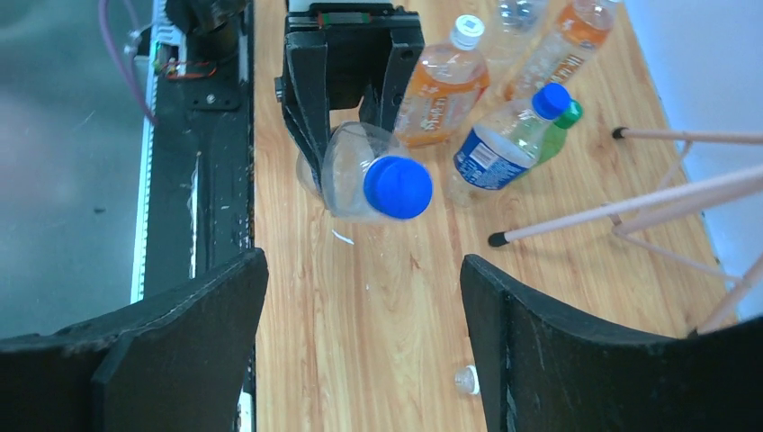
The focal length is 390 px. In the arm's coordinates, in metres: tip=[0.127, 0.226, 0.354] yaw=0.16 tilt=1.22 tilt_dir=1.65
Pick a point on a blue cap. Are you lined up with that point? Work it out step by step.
Blue cap: pixel (399, 188)
Spot straight below the gripper: (312, 320)
Offset right in the image: about 0.019 m
Offset up in the image: about 0.038 m
Image right, in the arm's axes = (cos(yaw), sin(yaw)) = (cos(0.16), sin(0.16)) = (0.987, 0.159)
Image up, in the arm's axes = (-sin(yaw), cos(yaw)) = (-0.159, 0.987)
Move = offset right * image right + offset up * image up = 0.019 * (0.987, 0.159) + 0.038 * (-0.159, 0.987) = (0.013, 0.041) m
Target = tip + move = (0.127, 0.226) + (0.013, 0.041) = (0.140, 0.267) m
Length of the move = sqrt(0.013^2 + 0.041^2) = 0.043 m
Lined up (within 0.02 m)? 0.043 >= 0.02, so no
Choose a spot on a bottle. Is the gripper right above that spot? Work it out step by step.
Bottle: pixel (499, 152)
Spot straight below the gripper: (312, 320)
Offset right in the image: about 0.183 m
Offset up in the image: about 0.169 m
Image right, in the arm's axes = (cos(yaw), sin(yaw)) = (cos(0.16), sin(0.16)) = (0.987, 0.159)
Image up, in the arm's axes = (-sin(yaw), cos(yaw)) = (-0.159, 0.987)
Move = offset right * image right + offset up * image up = 0.183 * (0.987, 0.159) + 0.169 * (-0.159, 0.987) = (0.154, 0.196) m
Target = tip + move = (0.127, 0.226) + (0.154, 0.196) = (0.281, 0.422) m
Length of the move = sqrt(0.154^2 + 0.196^2) = 0.249 m
Lined up (within 0.02 m)? 0.249 >= 0.02, so no
